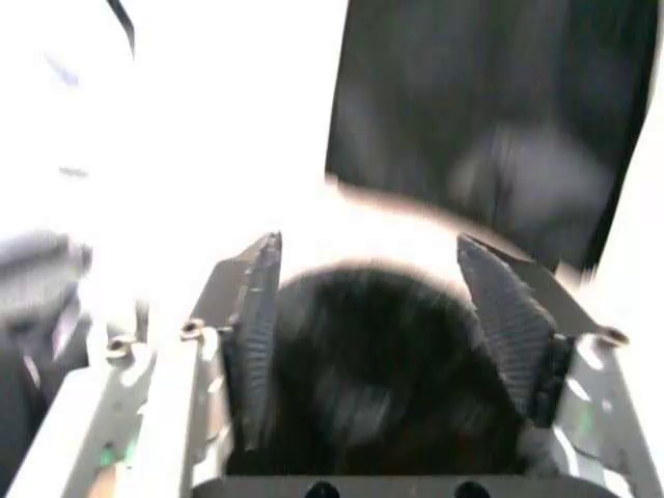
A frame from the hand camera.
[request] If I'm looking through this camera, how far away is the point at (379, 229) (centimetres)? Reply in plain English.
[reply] The photo places the point at (379, 229) at a depth of 44.2 cm.
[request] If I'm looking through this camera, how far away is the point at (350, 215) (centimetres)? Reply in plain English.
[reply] The photo places the point at (350, 215) at a depth of 45.2 cm.
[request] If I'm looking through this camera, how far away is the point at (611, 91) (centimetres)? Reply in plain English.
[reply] The photo places the point at (611, 91) at a depth of 30.0 cm.
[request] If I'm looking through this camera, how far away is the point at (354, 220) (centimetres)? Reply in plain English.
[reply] The photo places the point at (354, 220) at a depth of 45.1 cm.
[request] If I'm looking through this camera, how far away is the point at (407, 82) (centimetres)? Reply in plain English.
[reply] The photo places the point at (407, 82) at a depth of 37.9 cm.
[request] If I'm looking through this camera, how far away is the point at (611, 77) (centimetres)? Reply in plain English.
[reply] The photo places the point at (611, 77) at a depth of 29.9 cm.
